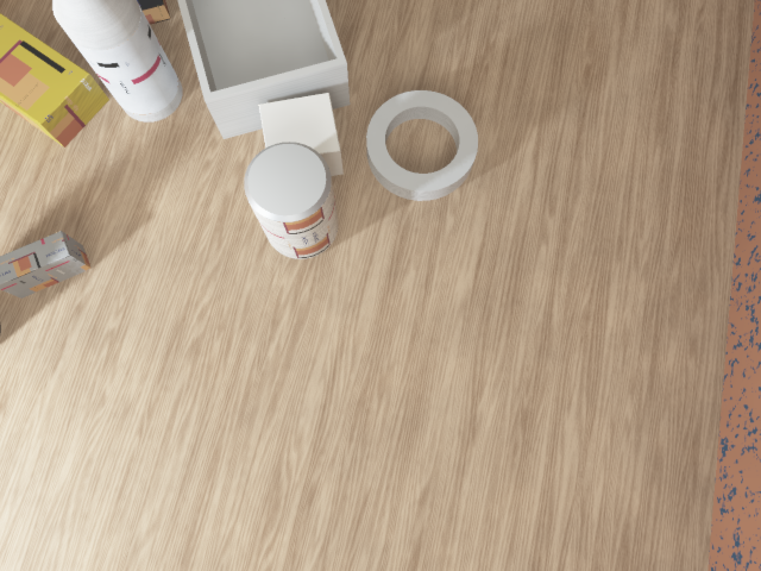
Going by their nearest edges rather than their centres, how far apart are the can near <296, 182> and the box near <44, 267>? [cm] 17.6 centimetres
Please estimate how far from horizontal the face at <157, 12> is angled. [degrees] 90 deg
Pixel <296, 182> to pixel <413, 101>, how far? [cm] 18.9 centimetres
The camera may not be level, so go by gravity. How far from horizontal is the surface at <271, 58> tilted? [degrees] 0 deg
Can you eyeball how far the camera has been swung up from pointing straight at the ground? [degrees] 15 deg
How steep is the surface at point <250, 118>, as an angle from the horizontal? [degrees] 90 deg
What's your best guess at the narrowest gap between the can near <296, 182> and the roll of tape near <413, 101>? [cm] 5.4 centimetres
